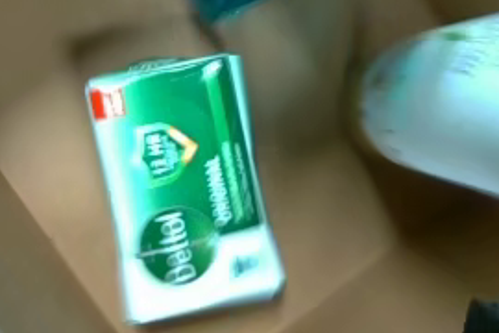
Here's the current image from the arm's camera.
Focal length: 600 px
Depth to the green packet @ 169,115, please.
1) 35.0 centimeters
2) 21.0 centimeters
2)
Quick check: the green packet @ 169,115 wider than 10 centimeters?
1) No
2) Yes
1)
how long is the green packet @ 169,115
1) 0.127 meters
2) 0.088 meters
2)
